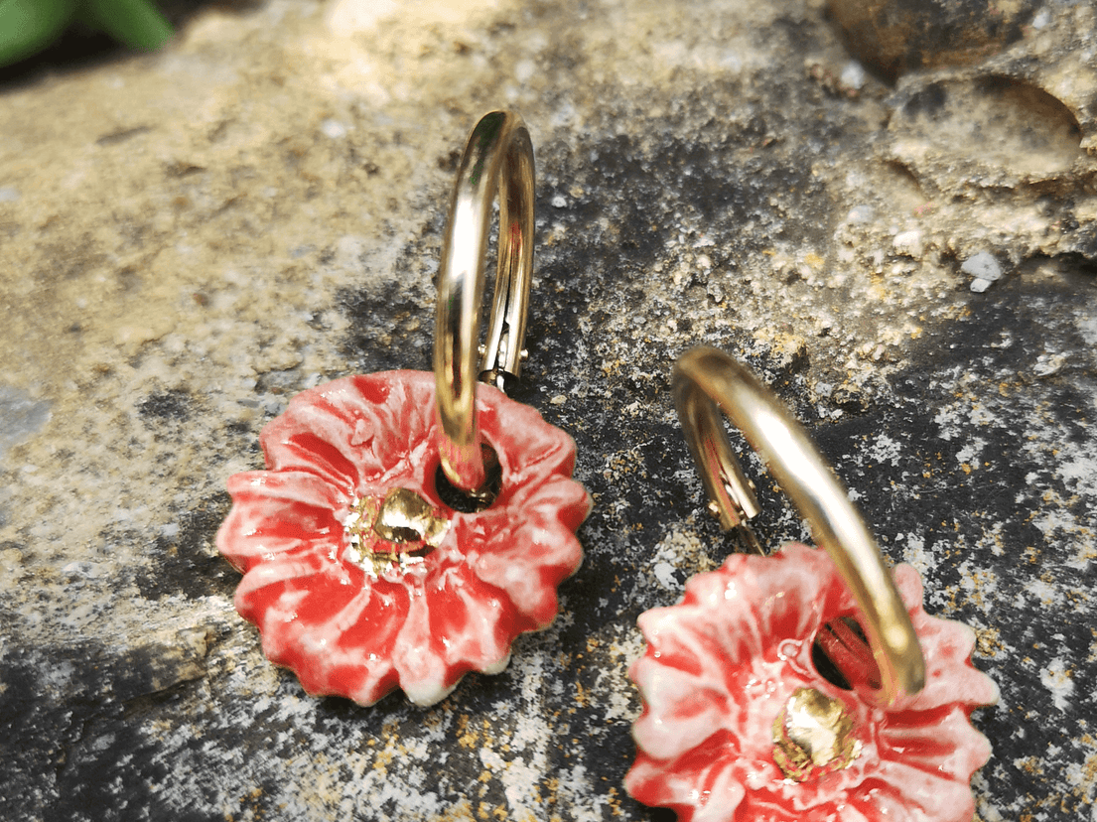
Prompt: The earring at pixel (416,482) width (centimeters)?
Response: about 1.6 cm

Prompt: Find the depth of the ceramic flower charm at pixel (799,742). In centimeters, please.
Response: about 7.2 cm

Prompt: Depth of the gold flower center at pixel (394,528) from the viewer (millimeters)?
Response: about 75 mm

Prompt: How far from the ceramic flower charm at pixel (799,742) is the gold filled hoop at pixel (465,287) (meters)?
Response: about 0.025 m

